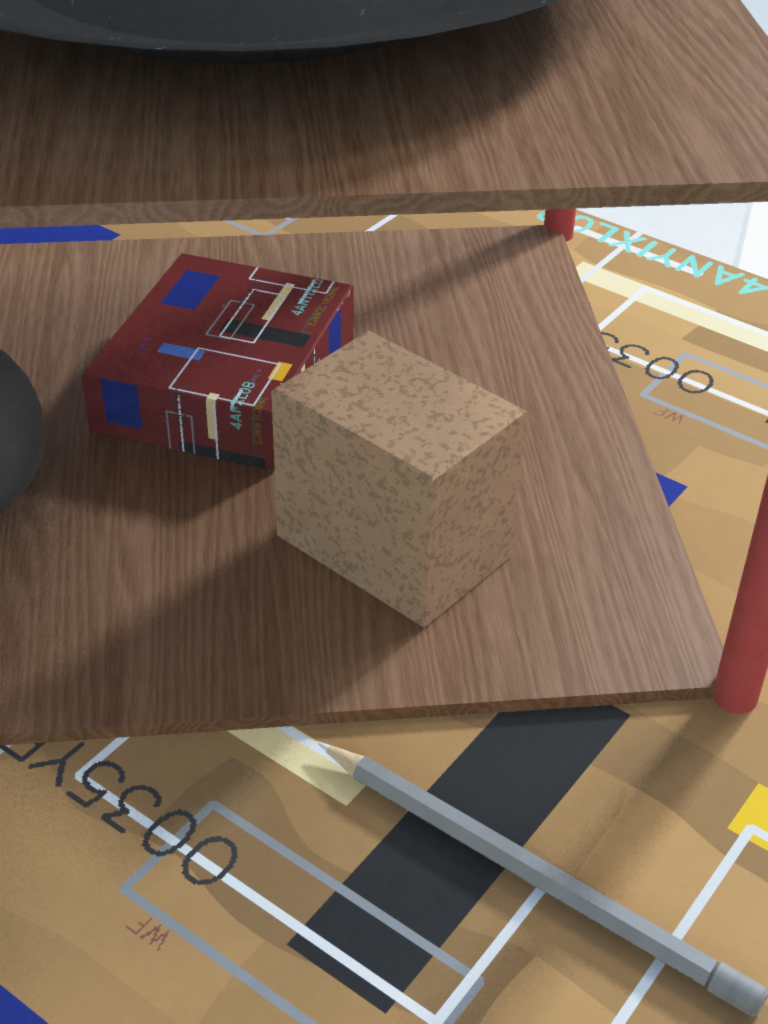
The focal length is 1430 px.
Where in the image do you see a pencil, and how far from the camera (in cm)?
(557, 883), 37.9 cm

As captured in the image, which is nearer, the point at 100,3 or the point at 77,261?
the point at 100,3

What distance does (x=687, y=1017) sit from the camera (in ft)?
1.176

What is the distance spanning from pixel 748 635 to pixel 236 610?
0.159 m

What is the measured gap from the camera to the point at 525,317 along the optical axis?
1.931 feet

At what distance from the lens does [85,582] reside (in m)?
0.465

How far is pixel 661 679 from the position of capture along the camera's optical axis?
438 millimetres

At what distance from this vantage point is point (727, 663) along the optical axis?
426 mm

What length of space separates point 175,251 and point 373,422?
8.97 inches

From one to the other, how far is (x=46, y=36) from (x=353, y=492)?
0.172m

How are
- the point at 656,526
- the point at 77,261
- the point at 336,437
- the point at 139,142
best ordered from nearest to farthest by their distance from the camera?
the point at 139,142 → the point at 336,437 → the point at 656,526 → the point at 77,261

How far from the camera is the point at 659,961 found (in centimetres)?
37.0

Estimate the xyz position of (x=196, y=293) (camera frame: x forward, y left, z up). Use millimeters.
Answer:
(548, 72, 84)

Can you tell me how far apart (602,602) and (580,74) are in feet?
0.569

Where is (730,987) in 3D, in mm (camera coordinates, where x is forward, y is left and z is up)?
(357, -87, -119)

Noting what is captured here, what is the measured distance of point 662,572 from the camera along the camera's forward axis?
0.474 meters

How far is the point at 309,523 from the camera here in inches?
18.35

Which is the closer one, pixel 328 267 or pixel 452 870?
pixel 452 870
